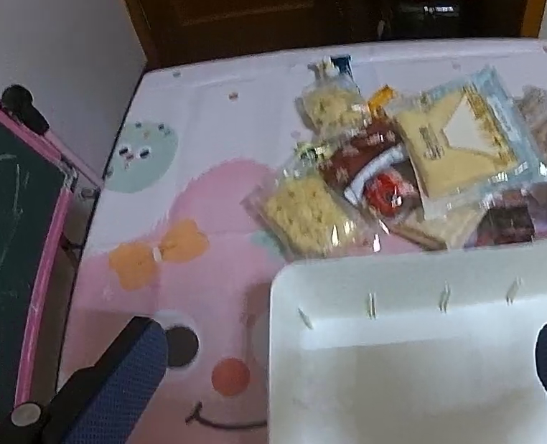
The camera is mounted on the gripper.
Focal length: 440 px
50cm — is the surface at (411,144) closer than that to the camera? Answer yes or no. Yes.
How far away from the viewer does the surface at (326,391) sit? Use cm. Looks like 32.3cm.
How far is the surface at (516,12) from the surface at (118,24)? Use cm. 132.0cm or so.
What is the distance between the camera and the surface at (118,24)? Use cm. 144.3cm, roughly.
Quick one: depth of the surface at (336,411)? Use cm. It's about 31.4cm away.
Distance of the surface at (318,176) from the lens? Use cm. The camera is 40.9cm from the surface at (318,176).
